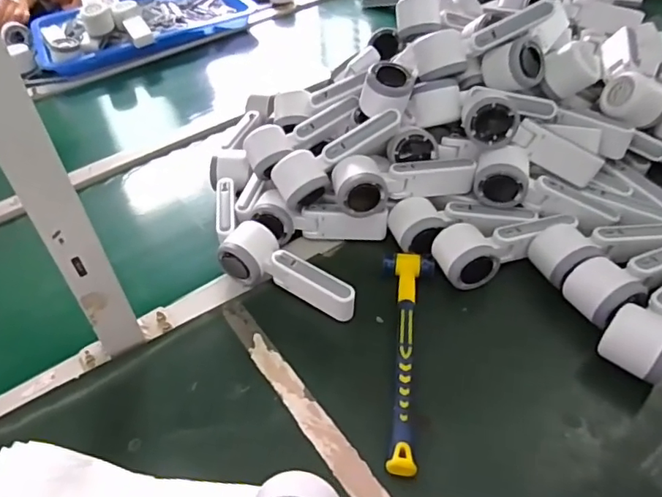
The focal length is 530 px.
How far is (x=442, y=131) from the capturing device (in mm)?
706

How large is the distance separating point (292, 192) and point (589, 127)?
0.37 metres

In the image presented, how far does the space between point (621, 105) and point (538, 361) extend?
12.88 inches

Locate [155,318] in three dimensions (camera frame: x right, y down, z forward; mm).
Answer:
(-198, 78, 583)

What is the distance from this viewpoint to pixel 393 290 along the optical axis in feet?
1.96

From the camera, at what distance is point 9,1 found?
45.90 inches

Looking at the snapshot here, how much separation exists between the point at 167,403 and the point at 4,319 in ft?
1.80

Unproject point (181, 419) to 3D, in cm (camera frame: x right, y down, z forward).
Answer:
(-14.3, 16.2, 50.1)

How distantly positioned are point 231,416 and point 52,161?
0.28 metres

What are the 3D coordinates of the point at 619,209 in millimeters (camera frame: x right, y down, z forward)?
(329, -46, 638)

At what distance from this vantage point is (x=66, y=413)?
483 mm

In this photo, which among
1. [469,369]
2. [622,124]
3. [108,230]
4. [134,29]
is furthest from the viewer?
[134,29]

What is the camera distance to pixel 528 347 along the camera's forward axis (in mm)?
575

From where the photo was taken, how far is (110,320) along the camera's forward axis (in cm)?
51.1

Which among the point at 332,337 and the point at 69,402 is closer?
the point at 69,402

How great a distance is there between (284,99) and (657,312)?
0.51 meters

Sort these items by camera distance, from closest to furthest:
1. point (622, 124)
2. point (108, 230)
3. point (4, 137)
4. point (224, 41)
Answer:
1. point (4, 137)
2. point (622, 124)
3. point (108, 230)
4. point (224, 41)

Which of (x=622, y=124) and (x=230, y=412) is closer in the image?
(x=230, y=412)

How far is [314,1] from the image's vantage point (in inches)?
49.97

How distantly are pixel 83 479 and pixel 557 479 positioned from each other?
380 mm

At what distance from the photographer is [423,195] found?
63.9 centimetres

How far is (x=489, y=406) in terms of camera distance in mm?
536

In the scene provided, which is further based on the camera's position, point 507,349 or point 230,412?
point 507,349
